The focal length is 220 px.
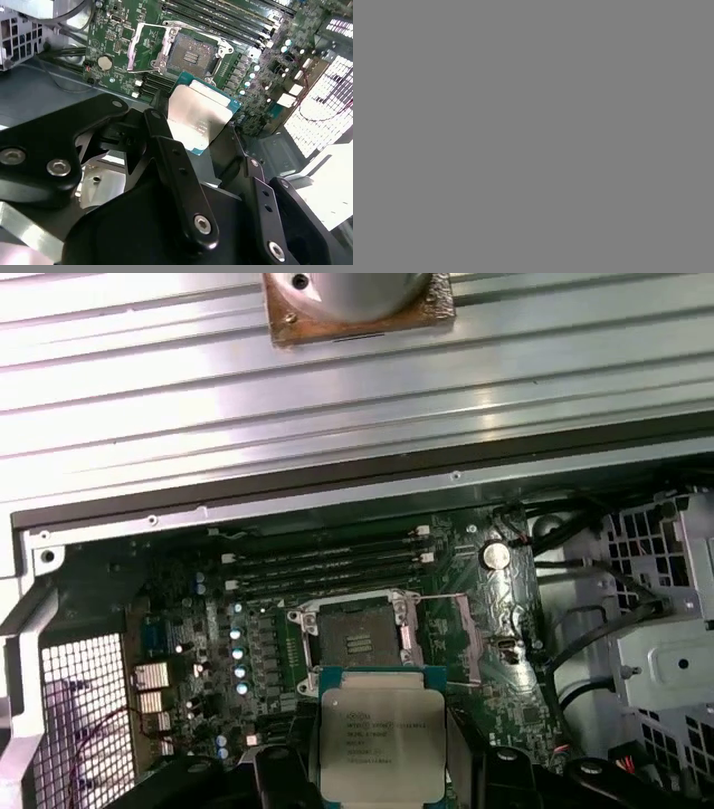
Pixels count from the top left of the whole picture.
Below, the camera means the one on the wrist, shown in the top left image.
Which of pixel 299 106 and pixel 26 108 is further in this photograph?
pixel 299 106

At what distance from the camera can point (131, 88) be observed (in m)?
0.340

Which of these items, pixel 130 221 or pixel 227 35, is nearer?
pixel 130 221

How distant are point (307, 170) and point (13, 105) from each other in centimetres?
33.7

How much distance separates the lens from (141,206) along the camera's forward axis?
0.220 feet

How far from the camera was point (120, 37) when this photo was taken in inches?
11.67

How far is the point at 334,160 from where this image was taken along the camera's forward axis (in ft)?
0.768

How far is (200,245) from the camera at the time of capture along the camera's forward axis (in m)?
0.057

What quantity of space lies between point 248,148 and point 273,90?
0.096 metres

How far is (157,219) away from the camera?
0.065 meters

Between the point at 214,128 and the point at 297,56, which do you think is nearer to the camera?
the point at 214,128

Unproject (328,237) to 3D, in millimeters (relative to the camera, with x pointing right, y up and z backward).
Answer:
(60, -42, -85)

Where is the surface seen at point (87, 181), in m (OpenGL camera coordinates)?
(-0.182, -0.102, -0.448)

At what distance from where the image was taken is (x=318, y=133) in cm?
25.8

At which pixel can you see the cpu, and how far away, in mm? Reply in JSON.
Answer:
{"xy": [202, 118], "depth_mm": 147}

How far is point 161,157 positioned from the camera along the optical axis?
0.081 meters

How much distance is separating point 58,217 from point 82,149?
0.098ft

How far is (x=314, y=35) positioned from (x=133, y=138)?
1.000 feet

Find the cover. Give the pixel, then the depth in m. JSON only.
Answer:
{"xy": [145, 48], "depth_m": 0.304}
